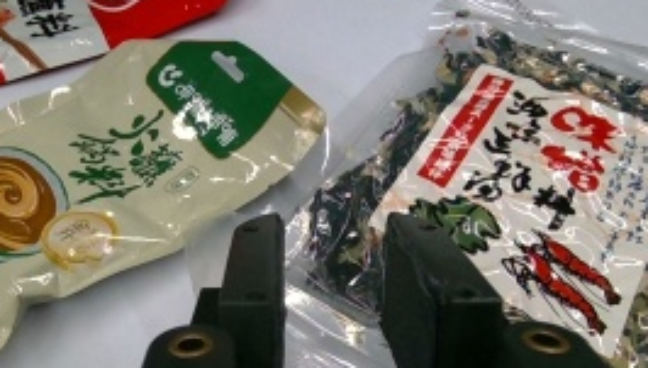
Give me the range from the camera to the surface at (478, 354). (in centimeters) Return JSON.
Answer:
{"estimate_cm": 7.5}
Which is the more faraway one, the surface at (359, 135) or the surface at (349, 359)? Return JSON.
Answer:
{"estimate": "surface at (359, 135)"}
Could you tell me how far apart the surface at (69, 225) and the surface at (349, 359) really are? (in centimeters) Return JSON.
Answer:
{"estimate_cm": 12.5}
How far off is the surface at (69, 225) from whoever took this picture? (in centimeters) Return JSON.
Answer:
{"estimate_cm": 20.9}
Range to the surface at (25, 230)? (in centimeters) Return JSON.
Answer:
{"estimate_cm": 20.5}
Where along the depth axis is the surface at (556, 166), counting from the camera? (in centimeters) Return JSON.
Answer:
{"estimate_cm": 23.5}
How far apart are the surface at (478, 354) and the surface at (25, 230) in real space, point to point? (in centimeters) Return JSON.
Answer:
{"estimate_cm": 19.4}
Tell me the distance from the camera to the surface at (376, 196). (in centimeters) Return JSON.
Answer:
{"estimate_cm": 22.1}
